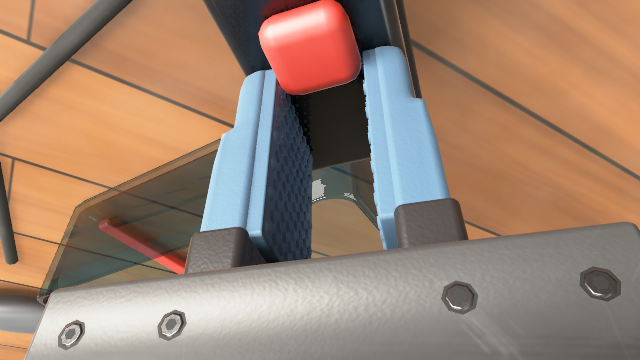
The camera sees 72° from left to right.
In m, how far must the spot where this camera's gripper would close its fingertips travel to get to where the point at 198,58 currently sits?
0.081

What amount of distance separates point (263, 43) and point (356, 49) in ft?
0.073

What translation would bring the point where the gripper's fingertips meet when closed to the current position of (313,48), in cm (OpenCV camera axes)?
(-0.6, -1.0, -2.7)

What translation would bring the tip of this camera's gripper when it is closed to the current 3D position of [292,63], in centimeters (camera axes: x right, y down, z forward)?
(-1.1, -0.8, -2.4)

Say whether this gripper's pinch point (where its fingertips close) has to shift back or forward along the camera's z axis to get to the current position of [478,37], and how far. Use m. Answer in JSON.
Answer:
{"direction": "forward", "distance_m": 0.045}

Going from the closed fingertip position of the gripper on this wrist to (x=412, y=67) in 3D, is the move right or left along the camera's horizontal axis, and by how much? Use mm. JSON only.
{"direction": "right", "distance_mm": 23}

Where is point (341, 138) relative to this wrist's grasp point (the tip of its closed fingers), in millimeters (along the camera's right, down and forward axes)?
(3, 7, 9)

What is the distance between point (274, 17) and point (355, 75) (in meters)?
0.024

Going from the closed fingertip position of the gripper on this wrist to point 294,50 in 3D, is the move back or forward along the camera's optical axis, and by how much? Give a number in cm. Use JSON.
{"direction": "back", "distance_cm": 2.6}

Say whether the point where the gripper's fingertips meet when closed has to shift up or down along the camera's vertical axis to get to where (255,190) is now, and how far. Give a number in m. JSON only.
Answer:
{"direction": "down", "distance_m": 0.022}

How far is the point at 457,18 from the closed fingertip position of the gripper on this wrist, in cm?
7.4

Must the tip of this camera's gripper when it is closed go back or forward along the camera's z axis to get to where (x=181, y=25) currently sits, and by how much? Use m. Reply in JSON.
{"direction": "forward", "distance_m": 0.041}

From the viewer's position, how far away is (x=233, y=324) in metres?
0.066

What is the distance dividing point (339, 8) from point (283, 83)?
2.3 cm

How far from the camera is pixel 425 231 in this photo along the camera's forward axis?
74 mm

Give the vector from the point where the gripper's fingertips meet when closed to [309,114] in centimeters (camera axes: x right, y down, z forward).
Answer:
(-0.7, 0.1, 0.1)

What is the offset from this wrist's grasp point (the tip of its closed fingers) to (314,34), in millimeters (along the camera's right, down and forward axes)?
(-5, -13, -29)

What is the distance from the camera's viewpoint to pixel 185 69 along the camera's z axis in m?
0.186

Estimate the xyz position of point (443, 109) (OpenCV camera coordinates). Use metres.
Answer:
(0.057, -0.032, 0.203)

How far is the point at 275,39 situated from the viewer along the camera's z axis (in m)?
0.102
